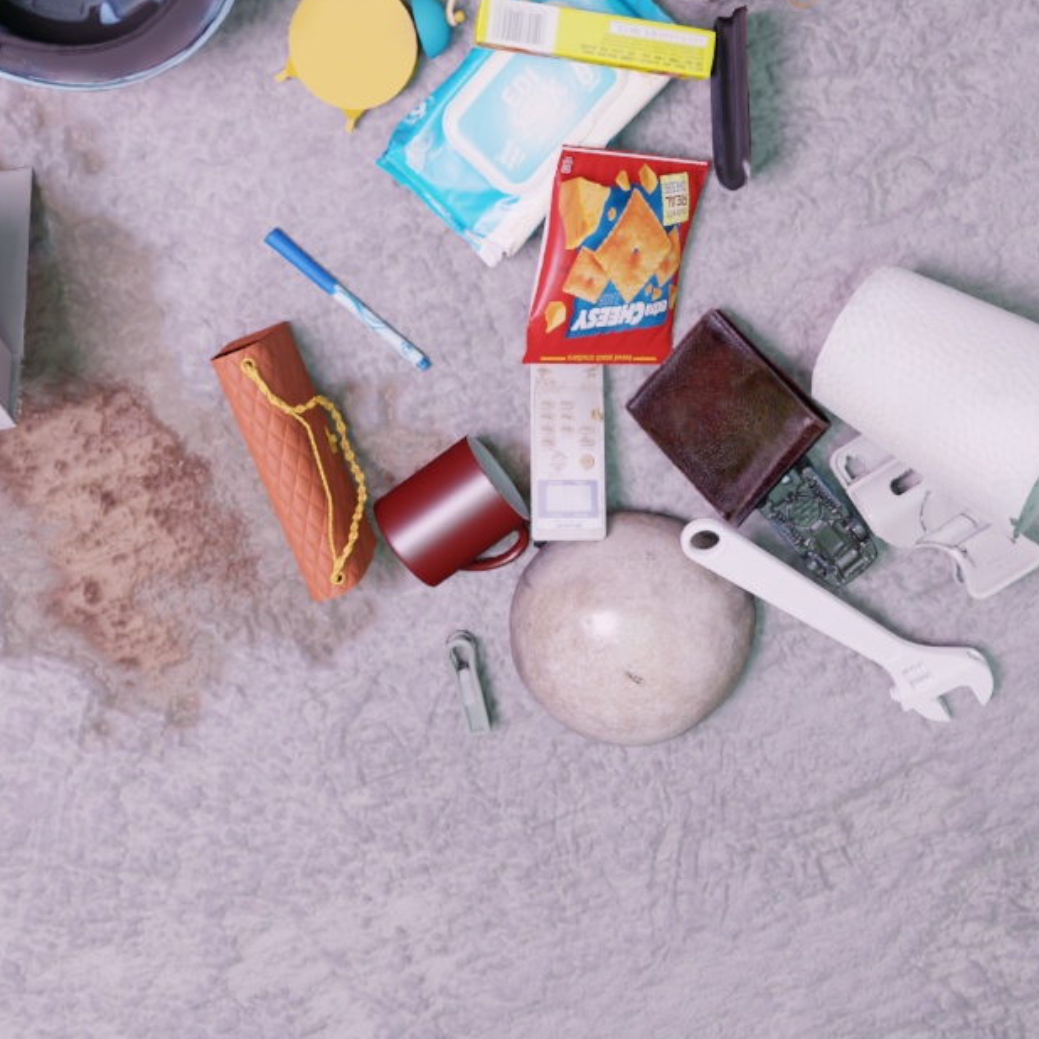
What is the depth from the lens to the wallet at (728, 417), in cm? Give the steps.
Opposite edges: (665, 360), (785, 475)
Actual span across the line of sight ≈ 11.4 cm
Span in the image = sqrt((785 - 665)^2 + (475 - 360)^2) = 166 px
Focal length ≈ 1550 px
Depth = focal length * actual span / span in the image = 1550 * 11.4 / 166 = 106.4 cm
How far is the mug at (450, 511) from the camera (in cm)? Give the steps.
Opposite edges: (401, 562), (512, 481)
Actual span across the line of sight ≈ 9.6 cm
Span in the image = sqrt((512 - 401)^2 + (562 - 481)^2) = 137 px
Depth = focal length * actual span / span in the image = 1550 * 9.6 / 137 = 108.6 cm
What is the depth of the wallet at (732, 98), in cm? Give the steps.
Opposite edges: (727, 14), (732, 191)
Actual span across the line of sight ≈ 11.5 cm
Span in the image = sqrt((732 - 727)^2 + (191 - 14)^2) = 177 px
Depth = focal length * actual span / span in the image = 1550 * 11.5 / 177 = 100.7 cm
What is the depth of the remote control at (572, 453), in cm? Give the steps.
Opposite edges: (568, 365), (567, 540)
Actual span across the line of sight ≈ 12.1 cm
Span in the image = sqrt((568 - 567)^2 + (540 - 365)^2) = 175 px
Depth = focal length * actual span / span in the image = 1550 * 12.1 / 175 = 107.2 cm
